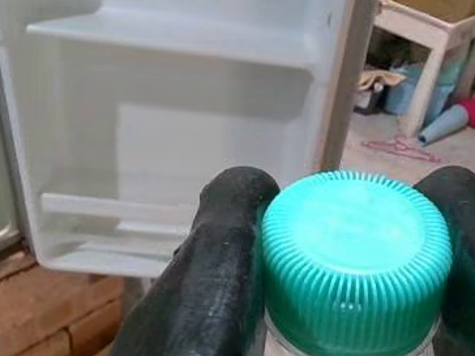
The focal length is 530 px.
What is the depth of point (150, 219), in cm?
74.0
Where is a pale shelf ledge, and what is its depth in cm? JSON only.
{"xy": [108, 26], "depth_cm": 57.8}
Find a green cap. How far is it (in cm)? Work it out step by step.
Pixel: (358, 252)
Endpoints: (267, 274), (451, 263)
Size in pixels = √((451 - 267)² + (274 - 263)²) = 184 px
True size ≈ 2.7 cm
Distance from the camera = focal length × true size / size in pixels = 530 × 2.7 / 184 = 7.8 cm
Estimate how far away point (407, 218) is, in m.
0.08
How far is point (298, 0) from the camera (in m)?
0.60
